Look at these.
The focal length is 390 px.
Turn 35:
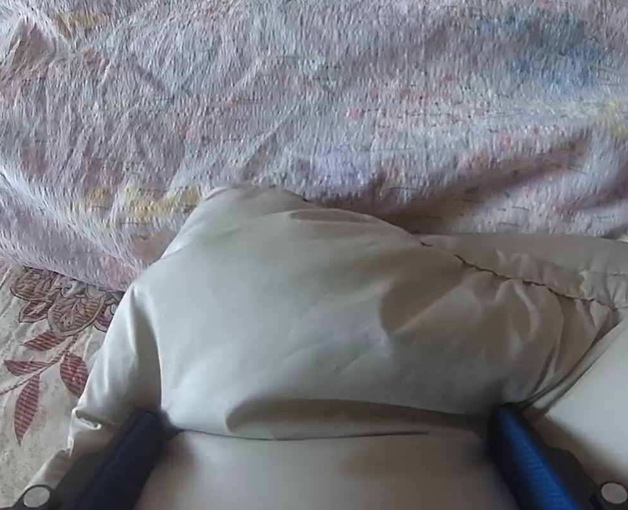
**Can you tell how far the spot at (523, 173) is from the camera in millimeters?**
~132 millimetres

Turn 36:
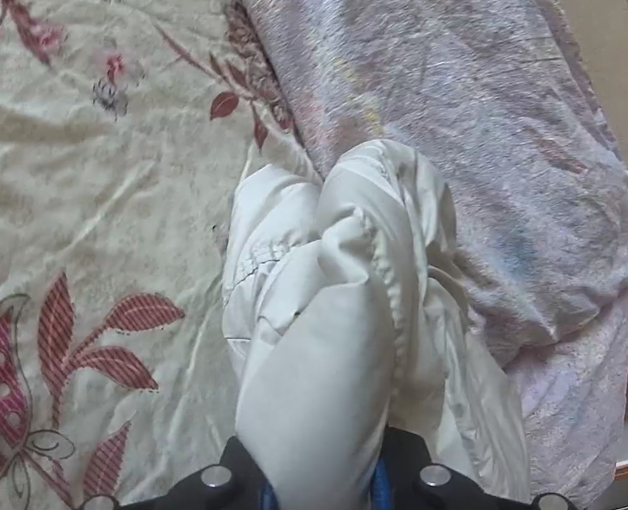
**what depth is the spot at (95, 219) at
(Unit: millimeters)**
~127 millimetres

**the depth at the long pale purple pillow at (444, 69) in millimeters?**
~295 millimetres

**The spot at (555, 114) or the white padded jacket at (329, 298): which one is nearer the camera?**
the white padded jacket at (329, 298)

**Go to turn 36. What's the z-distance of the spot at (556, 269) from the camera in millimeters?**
~341 millimetres

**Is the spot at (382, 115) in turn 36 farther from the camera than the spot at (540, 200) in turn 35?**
yep

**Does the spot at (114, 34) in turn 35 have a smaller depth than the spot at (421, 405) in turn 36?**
nope

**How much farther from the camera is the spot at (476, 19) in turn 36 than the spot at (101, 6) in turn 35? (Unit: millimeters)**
107 millimetres

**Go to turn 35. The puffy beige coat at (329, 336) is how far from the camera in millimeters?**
~89 millimetres

